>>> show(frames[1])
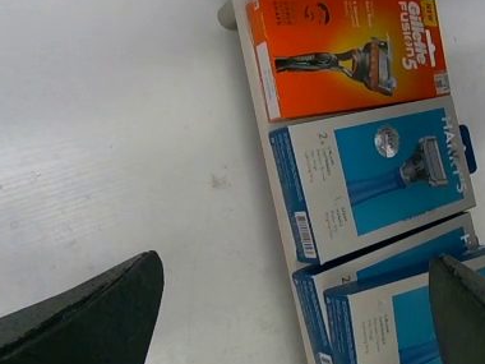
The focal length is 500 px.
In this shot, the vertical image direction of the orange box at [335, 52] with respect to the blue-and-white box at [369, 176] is up.
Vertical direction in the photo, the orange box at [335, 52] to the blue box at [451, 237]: down.
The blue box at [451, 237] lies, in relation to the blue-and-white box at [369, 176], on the right side of it in the image.
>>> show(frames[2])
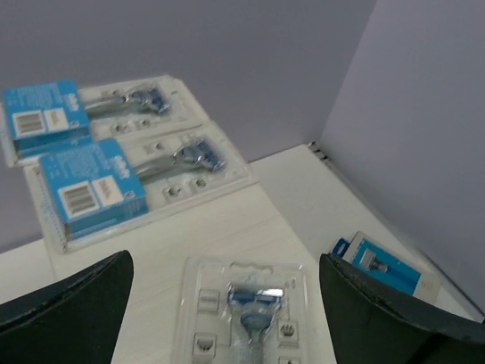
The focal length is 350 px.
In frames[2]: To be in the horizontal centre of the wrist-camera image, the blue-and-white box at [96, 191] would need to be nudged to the right.
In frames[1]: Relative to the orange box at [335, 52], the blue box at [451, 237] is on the right in the image.
